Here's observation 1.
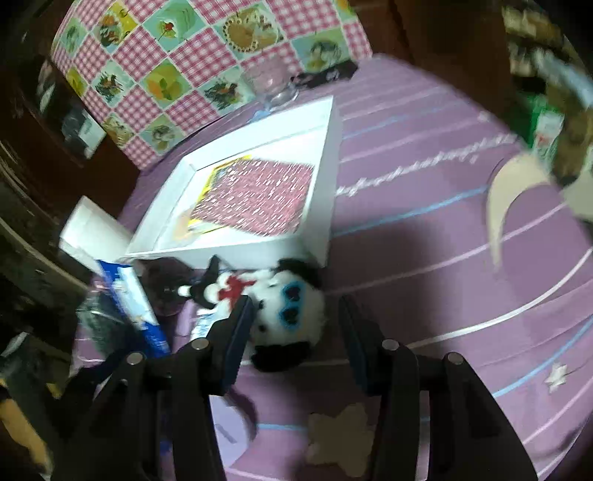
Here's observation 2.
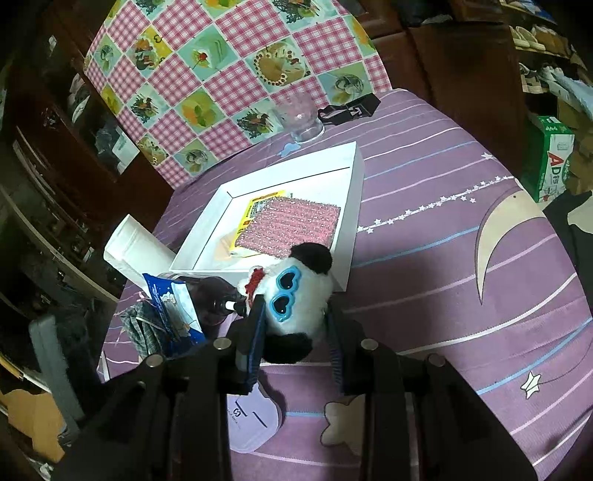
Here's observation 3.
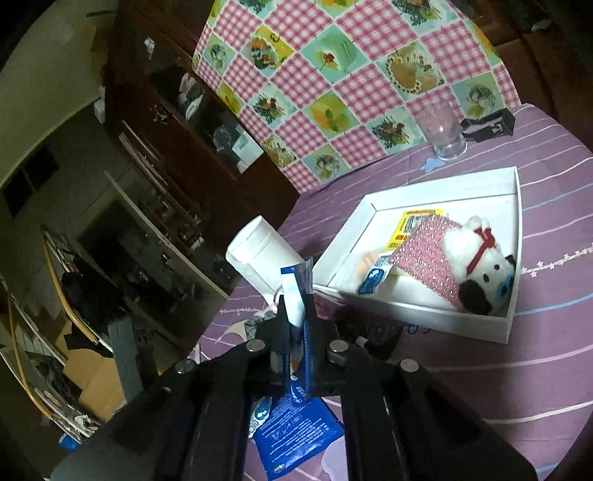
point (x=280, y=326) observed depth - 92 mm
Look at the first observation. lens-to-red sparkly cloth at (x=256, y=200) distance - 191 mm
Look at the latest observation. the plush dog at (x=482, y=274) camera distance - 128 mm
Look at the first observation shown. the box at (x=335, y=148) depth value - 203 mm
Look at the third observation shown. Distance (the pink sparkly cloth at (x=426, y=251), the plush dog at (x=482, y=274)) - 75 mm
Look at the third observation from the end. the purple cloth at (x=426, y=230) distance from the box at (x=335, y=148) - 118 mm
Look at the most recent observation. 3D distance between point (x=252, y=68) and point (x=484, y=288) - 663 mm
